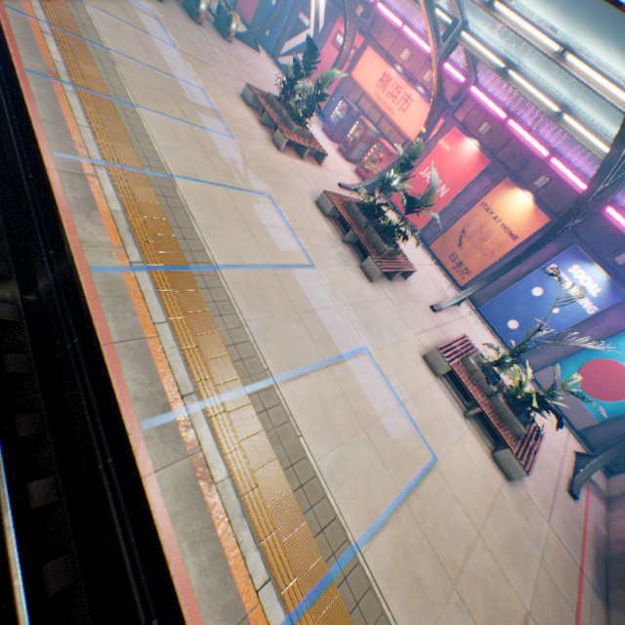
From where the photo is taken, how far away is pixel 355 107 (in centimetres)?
1800

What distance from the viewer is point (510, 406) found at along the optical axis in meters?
9.27

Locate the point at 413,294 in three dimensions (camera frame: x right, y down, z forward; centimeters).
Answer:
(395, -71, 1220)

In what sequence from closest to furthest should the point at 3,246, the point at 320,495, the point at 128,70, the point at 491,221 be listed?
1. the point at 320,495
2. the point at 3,246
3. the point at 128,70
4. the point at 491,221

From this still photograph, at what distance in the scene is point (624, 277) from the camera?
37.6ft

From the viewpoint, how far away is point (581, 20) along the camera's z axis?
26156 mm

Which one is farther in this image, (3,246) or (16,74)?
(16,74)

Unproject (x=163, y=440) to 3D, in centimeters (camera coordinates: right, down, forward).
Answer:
(-209, 180, 439)

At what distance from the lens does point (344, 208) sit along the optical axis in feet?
38.3

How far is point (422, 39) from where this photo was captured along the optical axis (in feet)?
47.3

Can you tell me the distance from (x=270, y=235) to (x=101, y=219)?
4119 millimetres

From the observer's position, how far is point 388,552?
527 centimetres

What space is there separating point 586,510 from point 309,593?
10694 millimetres

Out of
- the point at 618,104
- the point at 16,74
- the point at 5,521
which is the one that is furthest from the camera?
the point at 16,74

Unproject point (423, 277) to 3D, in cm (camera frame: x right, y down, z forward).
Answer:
(493, -154, 1389)

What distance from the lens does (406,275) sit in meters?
12.5

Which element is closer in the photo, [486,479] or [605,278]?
[486,479]

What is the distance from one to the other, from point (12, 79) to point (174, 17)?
39.7 ft

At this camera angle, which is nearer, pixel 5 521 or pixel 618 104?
pixel 5 521

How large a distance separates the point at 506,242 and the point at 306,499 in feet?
45.0

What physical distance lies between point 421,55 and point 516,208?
9.12 meters

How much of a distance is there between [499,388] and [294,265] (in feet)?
24.5

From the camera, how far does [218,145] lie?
10336 mm
